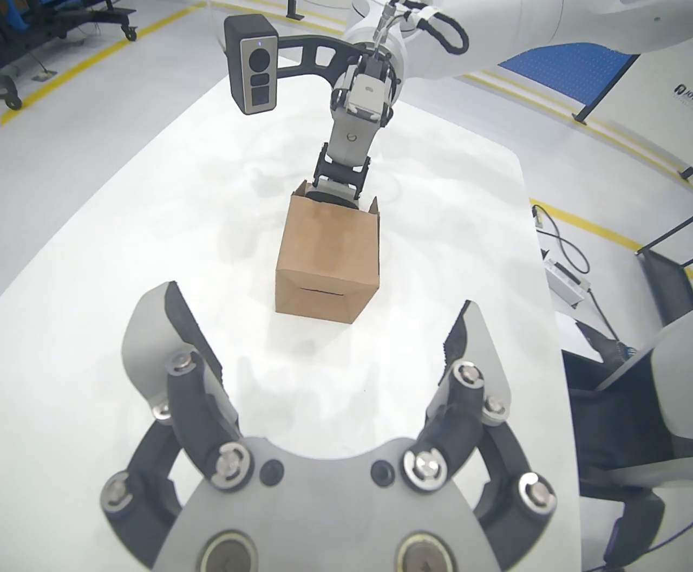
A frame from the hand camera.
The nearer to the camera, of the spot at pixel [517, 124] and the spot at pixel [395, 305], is the spot at pixel [395, 305].
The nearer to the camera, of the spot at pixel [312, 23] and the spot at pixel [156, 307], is the spot at pixel [156, 307].
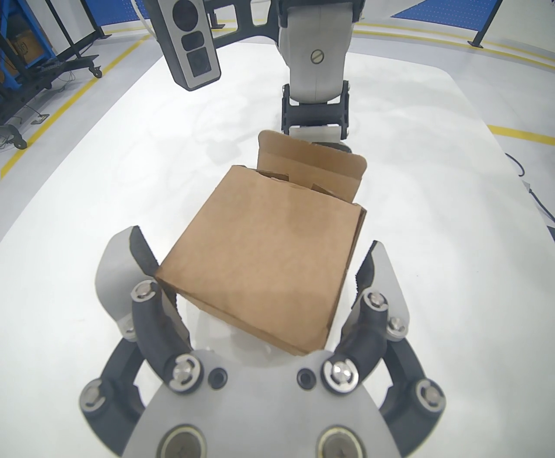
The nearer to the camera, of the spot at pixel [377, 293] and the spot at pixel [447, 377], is the spot at pixel [377, 293].
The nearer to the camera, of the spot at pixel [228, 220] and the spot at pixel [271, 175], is the spot at pixel [228, 220].
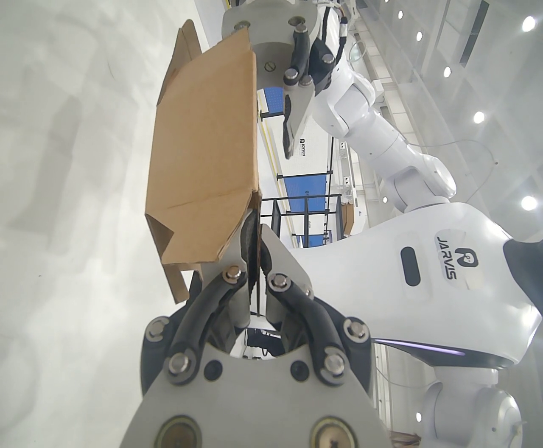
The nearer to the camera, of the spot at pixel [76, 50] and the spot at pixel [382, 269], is the spot at pixel [76, 50].
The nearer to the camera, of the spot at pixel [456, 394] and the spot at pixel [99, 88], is the spot at pixel [99, 88].
